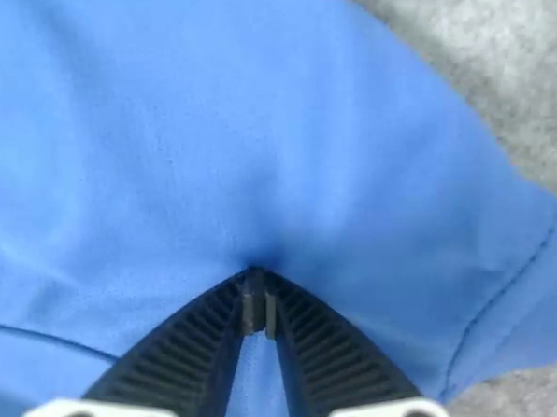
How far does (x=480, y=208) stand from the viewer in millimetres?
101

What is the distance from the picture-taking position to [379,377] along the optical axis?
0.086m

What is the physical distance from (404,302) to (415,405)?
0.137 ft

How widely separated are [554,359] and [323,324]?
6.7 cm

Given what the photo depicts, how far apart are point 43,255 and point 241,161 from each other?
6.4 centimetres

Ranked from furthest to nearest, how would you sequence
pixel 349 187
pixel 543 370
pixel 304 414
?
pixel 543 370, pixel 349 187, pixel 304 414

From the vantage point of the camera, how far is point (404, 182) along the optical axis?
100 mm

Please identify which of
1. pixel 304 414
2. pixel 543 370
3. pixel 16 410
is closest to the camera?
pixel 304 414

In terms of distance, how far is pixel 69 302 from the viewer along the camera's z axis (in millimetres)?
130

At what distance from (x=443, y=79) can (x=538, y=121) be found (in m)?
0.026

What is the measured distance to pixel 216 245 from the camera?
0.387ft

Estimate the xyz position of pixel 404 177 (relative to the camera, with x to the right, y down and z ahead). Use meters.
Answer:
(0.030, -0.007, 0.100)

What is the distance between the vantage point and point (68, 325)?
0.133 meters

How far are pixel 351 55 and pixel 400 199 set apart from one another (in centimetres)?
3.6

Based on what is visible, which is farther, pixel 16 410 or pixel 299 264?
pixel 16 410

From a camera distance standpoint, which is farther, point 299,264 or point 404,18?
point 299,264

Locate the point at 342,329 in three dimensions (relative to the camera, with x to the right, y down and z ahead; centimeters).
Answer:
(1.5, 2.9, 9.9)

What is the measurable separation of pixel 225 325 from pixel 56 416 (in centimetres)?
3.9

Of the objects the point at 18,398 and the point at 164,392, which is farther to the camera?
the point at 18,398

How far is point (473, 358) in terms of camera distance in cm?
11.5

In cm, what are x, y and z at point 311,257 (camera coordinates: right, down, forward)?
(0.9, 1.3, 11.3)

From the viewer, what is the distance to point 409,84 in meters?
0.091

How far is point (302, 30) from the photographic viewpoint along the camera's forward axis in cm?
8.9
